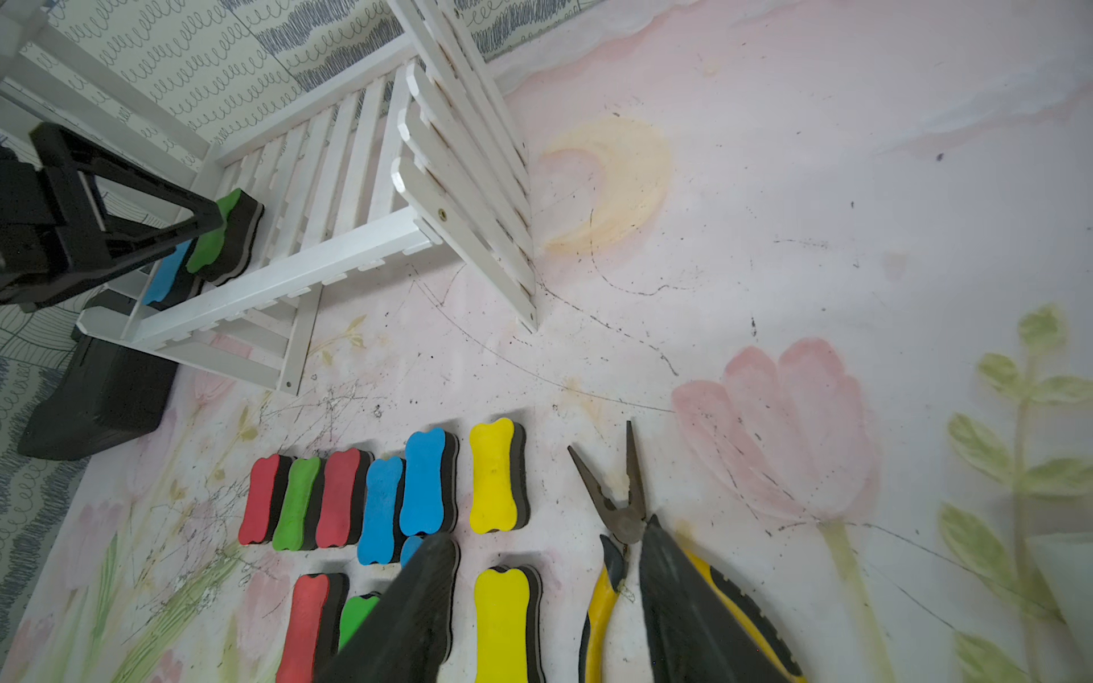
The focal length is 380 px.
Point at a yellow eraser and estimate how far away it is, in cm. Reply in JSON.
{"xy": [502, 621], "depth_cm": 23.1}
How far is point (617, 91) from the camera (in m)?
0.397
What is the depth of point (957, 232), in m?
0.230
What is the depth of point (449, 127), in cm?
24.0
